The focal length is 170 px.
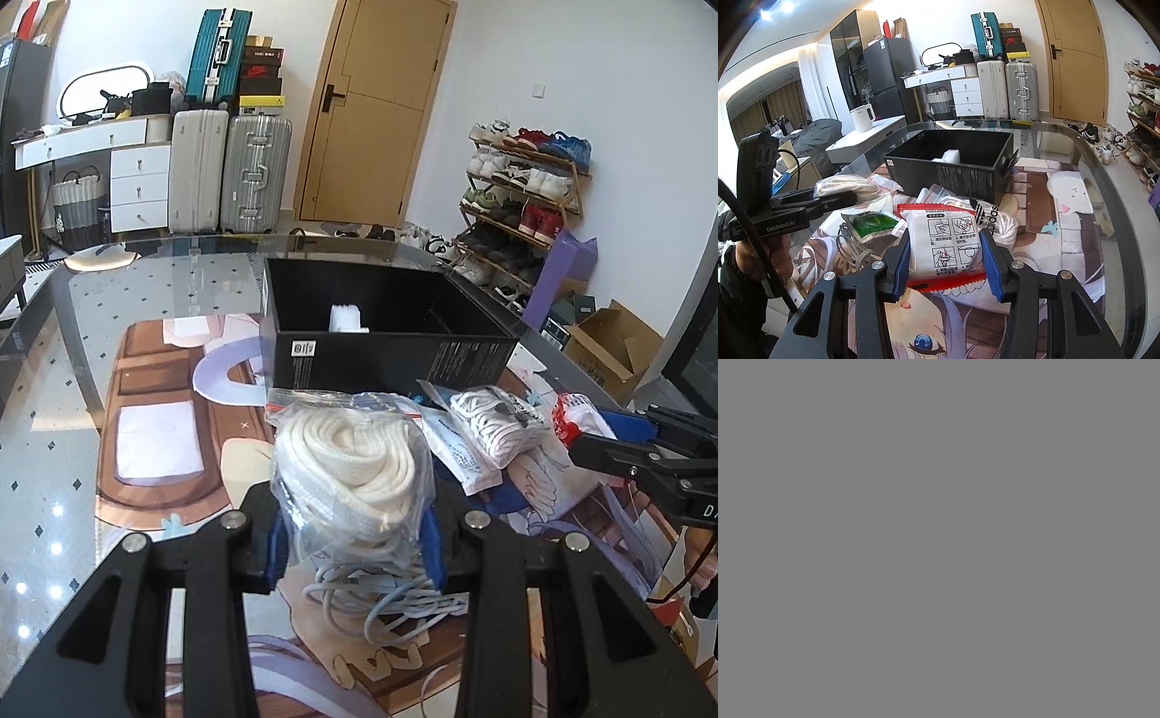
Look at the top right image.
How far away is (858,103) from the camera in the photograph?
234.9 centimetres

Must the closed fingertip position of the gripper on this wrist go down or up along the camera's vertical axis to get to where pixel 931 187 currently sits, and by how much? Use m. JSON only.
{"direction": "up", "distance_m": 0.041}

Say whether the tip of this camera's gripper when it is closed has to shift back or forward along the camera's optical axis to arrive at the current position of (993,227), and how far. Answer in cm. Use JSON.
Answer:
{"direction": "forward", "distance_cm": 3.9}

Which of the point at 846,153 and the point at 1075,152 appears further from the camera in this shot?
the point at 846,153

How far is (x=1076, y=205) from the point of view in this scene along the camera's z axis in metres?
0.20

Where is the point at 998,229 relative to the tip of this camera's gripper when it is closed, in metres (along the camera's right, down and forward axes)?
(0.052, 0.002, 0.038)

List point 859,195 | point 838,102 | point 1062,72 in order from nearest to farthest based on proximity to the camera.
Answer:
point 859,195, point 1062,72, point 838,102

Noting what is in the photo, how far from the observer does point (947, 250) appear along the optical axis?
10.1cm

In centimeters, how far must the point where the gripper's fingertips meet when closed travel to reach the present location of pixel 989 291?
7.4

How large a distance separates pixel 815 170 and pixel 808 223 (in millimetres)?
723

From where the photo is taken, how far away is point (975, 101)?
1.77 metres

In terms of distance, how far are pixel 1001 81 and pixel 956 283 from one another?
1.94m

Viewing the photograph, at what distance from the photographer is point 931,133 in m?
0.32

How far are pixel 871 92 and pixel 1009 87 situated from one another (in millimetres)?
2015

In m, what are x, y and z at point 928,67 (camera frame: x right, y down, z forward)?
(-0.237, -1.572, 1.721)

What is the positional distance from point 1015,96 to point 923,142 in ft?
5.56

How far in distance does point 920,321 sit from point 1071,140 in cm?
52.3

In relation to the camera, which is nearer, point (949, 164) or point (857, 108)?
point (949, 164)

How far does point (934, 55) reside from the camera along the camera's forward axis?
1.79 meters

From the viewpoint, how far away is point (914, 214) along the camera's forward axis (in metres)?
0.11

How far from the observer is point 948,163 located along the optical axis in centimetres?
19.6

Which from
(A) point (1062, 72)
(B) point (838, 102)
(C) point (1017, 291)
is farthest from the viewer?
(B) point (838, 102)

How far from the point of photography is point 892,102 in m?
2.10

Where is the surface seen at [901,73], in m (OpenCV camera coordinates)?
(-0.625, -1.623, 1.874)

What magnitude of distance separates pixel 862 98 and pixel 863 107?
5.260 feet

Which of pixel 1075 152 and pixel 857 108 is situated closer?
pixel 1075 152

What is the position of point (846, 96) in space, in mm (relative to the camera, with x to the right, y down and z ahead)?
(-1822, -1704, 2305)
